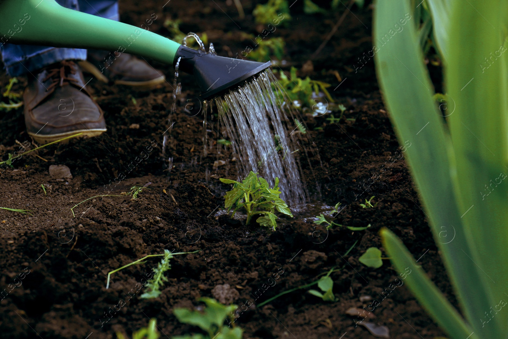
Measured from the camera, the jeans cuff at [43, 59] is 84.5 centimetres away.
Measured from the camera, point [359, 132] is 82.1 centimetres away.
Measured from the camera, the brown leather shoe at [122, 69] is 101.8 centimetres away.
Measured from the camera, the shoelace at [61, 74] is 86.4 centimetres away.
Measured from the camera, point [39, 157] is 80.6 centimetres away.
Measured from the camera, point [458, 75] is 48.0 centimetres away.
